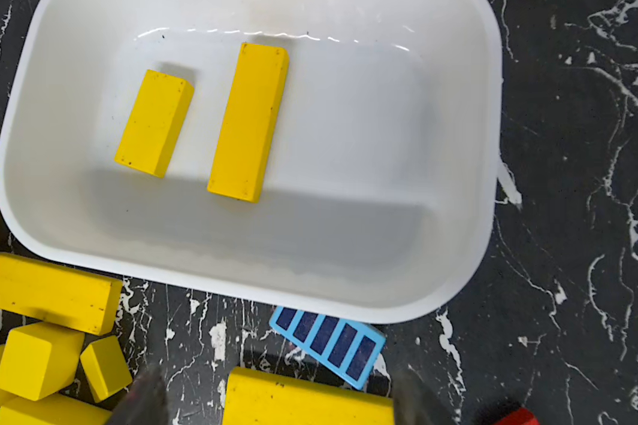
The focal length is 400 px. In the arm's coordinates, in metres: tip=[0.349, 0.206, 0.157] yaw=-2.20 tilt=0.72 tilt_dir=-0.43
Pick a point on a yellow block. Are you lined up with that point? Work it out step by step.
Yellow block: at (292, 414)
Spot straight below the gripper: (323, 320)
Offset right in the picture ≈ -0.017 m
Offset up in the picture ≈ -0.045 m
Picture right, in the arm's axes = (cos(yaw), sin(yaw)) = (cos(-2.20), sin(-2.20)) = (-0.589, -0.808)
Picture up, in the arm's axes = (-sin(yaw), cos(yaw)) = (0.808, -0.589)
Move = offset right × picture right + offset up × picture up = -0.017 × (-0.589, -0.808) + (-0.045) × (0.808, -0.589) = (-0.026, 0.040) m
New position = tip + move = (0.349, 0.206) + (-0.026, 0.040) = (0.323, 0.246) m
Distance to move = √((-0.026)² + 0.040²) = 0.048 m
Lined up (within 0.02 m)? 0.048 ≥ 0.02, so no
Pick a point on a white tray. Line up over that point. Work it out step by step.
White tray: at (364, 234)
Spot straight below the gripper: (323, 320)
Offset right in the picture ≈ 0.023 m
Offset up in the picture ≈ 0.043 m
Picture right, in the arm's axes = (cos(yaw), sin(yaw)) = (cos(-2.20), sin(-2.20)) = (-0.589, -0.808)
Picture up, in the arm's axes = (-sin(yaw), cos(yaw)) = (0.808, -0.589)
Move = offset right × picture right + offset up × picture up = 0.023 × (-0.589, -0.808) + 0.043 × (0.808, -0.589) = (0.021, -0.044) m
New position = tip + move = (0.349, 0.206) + (0.021, -0.044) = (0.370, 0.162) m
Distance to move = √(0.021² + (-0.044)²) = 0.049 m
Already lined up (within 0.02 m)? 0.049 ≥ 0.02, so no
